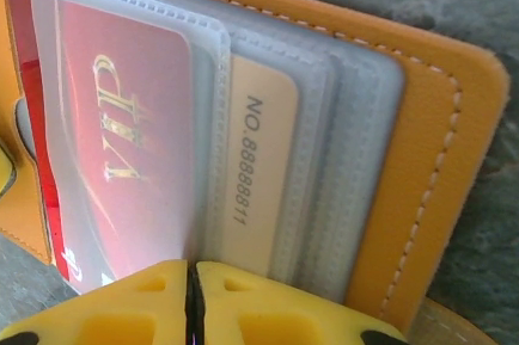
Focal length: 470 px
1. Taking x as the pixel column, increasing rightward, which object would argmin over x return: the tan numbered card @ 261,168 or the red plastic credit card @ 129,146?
the red plastic credit card
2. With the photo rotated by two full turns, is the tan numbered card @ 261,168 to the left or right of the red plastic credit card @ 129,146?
right
